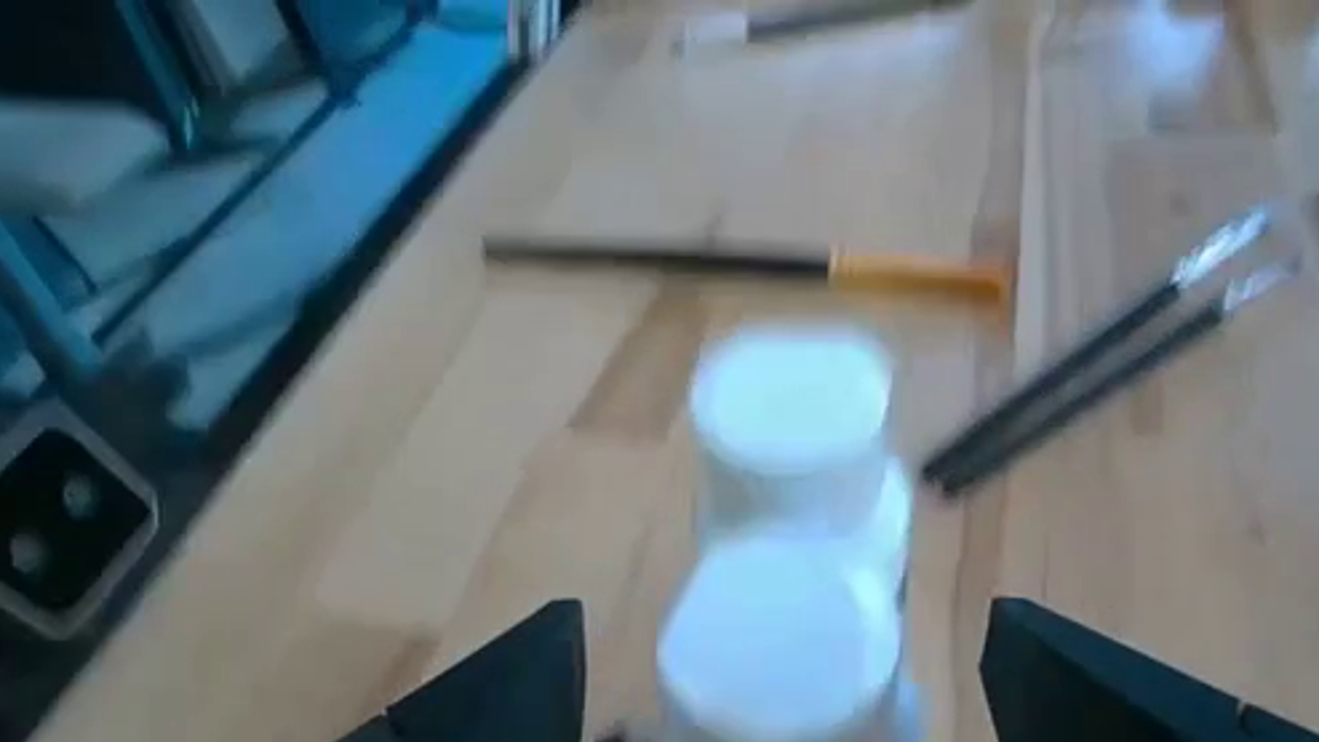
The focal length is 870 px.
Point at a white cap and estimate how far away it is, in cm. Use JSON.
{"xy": [791, 383], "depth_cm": 11.6}
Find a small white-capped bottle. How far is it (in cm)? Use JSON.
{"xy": [791, 695], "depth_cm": 8.7}
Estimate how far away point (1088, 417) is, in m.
0.233
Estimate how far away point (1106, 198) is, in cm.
29.2
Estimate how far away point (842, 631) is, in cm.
9.1
